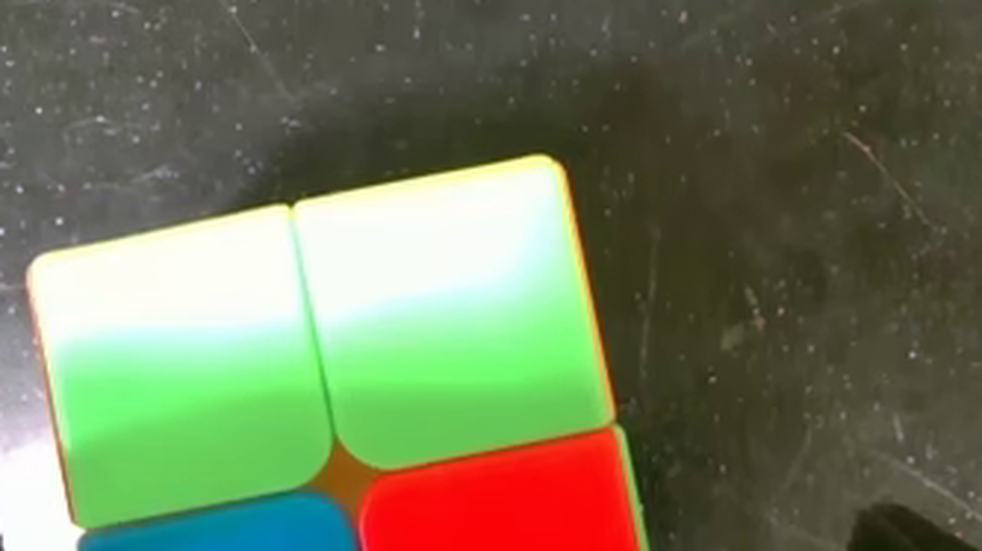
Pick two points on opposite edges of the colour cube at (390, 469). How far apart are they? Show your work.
Actual size: about 4.7 cm
Endpoints: (86, 530), (616, 424)
Size in the image = sqrt((616 - 86)^2 + (530 - 424)^2) = 540 px
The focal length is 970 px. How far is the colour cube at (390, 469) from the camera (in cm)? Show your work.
Distance = focal length * actual size / size in the image = 970 * 4.7 / 540 = 8.4 cm
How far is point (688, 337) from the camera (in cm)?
13.3
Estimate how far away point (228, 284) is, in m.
0.085
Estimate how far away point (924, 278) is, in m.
0.133
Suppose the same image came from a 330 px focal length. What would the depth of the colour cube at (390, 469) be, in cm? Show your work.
Distance = focal length * actual size / size in the image = 330 * 4.7 / 540 = 2.9 cm
